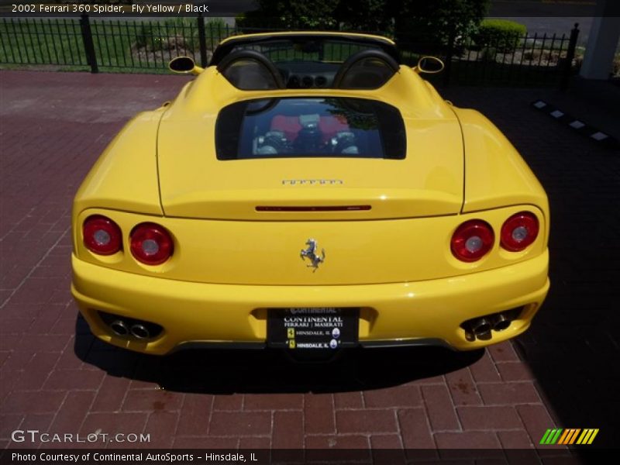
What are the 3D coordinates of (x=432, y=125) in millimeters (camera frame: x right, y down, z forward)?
(617, -535, 2844)

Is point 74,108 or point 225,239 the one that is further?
point 74,108

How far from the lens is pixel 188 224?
2221mm

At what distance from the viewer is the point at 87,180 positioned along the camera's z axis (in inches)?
100.0

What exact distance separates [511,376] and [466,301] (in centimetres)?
89

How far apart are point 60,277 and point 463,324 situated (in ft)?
8.93

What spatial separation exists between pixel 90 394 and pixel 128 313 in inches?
28.9

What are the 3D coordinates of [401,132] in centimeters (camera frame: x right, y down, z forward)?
(44, -48, 271)

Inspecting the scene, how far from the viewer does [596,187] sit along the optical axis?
5.48 m

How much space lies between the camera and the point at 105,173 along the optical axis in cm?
251

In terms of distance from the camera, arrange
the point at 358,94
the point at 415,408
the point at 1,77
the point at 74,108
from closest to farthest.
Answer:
the point at 415,408, the point at 358,94, the point at 74,108, the point at 1,77

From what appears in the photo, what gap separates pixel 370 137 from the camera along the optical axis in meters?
2.68

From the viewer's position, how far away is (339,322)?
2.32 meters

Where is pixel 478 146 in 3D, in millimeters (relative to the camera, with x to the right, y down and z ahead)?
(794, -403, 2666)

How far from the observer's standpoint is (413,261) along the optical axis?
88.2 inches

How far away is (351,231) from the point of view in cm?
220

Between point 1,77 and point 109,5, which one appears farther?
point 109,5

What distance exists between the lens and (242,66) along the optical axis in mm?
3711

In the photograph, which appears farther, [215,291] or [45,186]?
[45,186]

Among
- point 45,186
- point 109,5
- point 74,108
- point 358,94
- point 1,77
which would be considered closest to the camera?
point 358,94

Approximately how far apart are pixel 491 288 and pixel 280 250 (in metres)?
0.88

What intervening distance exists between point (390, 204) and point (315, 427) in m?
1.12

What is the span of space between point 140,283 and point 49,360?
113cm
